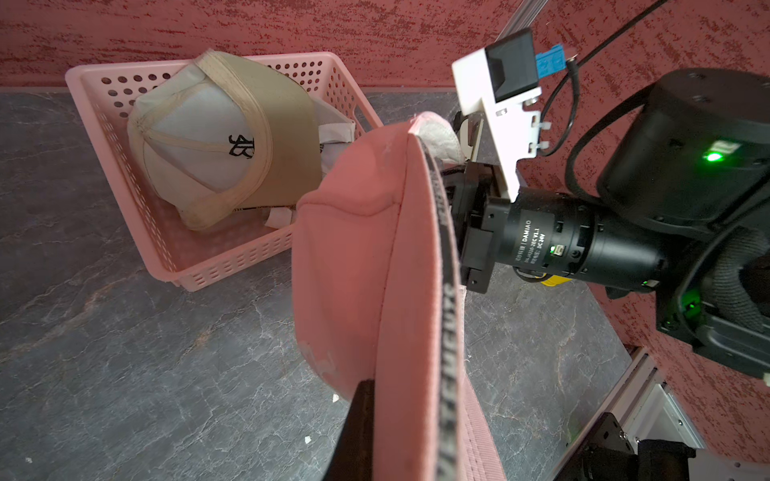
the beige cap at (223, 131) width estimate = 22 cm
